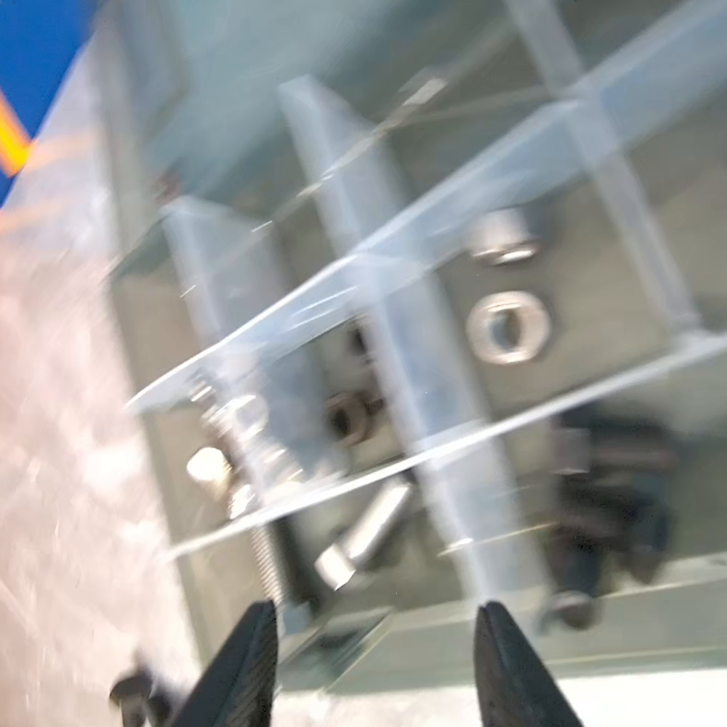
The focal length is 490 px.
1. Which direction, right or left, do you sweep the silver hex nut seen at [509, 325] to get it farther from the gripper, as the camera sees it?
right
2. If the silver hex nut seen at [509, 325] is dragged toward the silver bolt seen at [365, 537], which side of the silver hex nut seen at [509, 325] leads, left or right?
left
